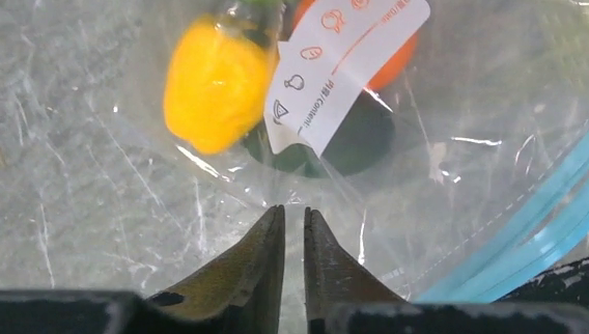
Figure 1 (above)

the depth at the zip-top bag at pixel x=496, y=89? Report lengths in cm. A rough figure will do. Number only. 32
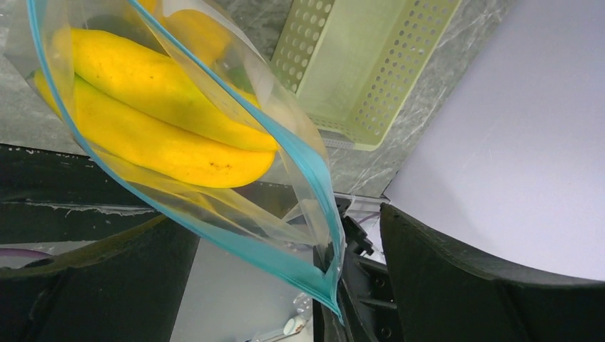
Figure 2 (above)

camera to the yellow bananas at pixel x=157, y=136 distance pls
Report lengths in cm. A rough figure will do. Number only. 18
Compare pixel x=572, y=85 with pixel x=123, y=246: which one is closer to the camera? pixel x=123, y=246
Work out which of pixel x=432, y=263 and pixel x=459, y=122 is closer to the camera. pixel x=432, y=263
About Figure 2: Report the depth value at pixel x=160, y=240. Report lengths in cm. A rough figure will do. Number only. 11
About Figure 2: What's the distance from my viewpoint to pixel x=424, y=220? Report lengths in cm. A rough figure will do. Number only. 78
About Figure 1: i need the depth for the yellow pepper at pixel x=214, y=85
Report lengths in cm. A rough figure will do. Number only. 27
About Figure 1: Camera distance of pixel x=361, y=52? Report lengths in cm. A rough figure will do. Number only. 18
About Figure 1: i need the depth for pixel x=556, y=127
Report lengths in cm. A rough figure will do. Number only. 32
